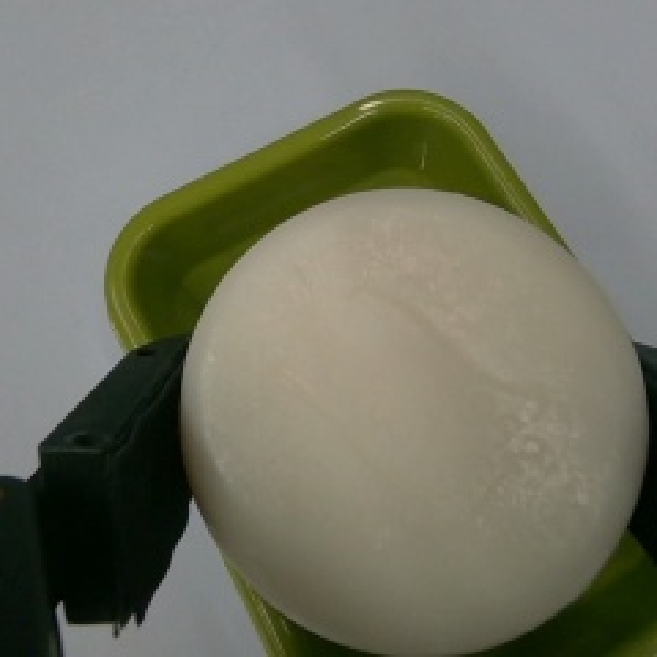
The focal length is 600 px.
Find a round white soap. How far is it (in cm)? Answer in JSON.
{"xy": [414, 395], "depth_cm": 7.2}
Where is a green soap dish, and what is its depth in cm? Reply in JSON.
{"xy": [401, 140], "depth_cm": 14.2}
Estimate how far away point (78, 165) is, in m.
0.17
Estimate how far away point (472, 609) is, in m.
0.07
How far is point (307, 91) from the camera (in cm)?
17.8
